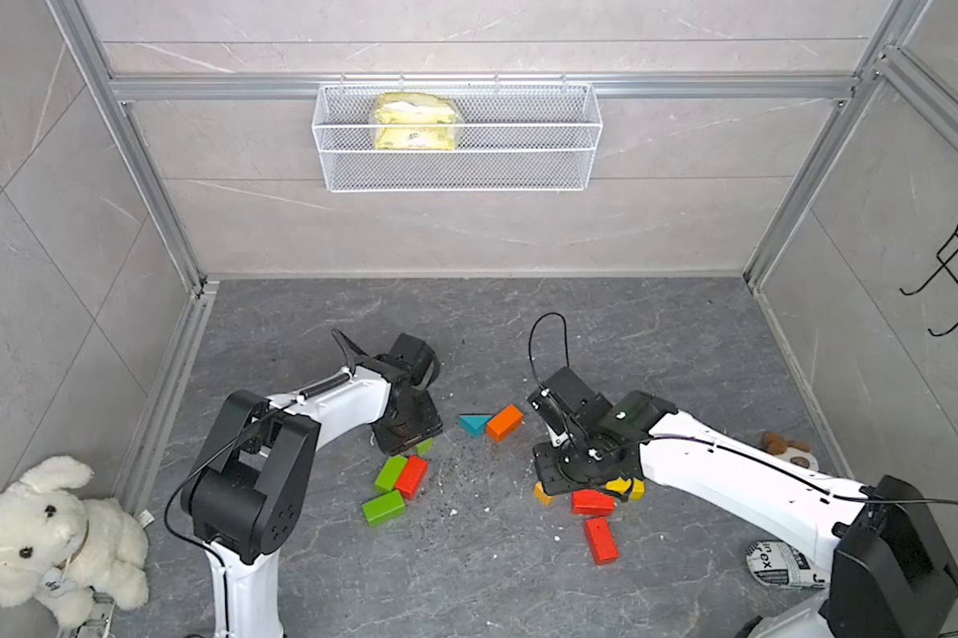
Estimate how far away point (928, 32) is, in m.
0.844
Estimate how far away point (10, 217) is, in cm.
75.8
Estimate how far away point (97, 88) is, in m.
0.915
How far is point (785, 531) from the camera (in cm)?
48.9
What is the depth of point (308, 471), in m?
0.546
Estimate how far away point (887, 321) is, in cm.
93.1
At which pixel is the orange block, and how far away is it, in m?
(506, 422), 0.981 m
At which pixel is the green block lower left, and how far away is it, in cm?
(377, 511), 88.8 cm
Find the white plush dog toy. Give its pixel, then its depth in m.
(39, 540), 0.710 m
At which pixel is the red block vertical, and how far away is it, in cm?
(602, 544), 86.8 cm
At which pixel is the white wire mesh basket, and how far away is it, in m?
(506, 143), 0.901 m
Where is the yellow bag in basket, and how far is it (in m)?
(406, 122), 0.892 m
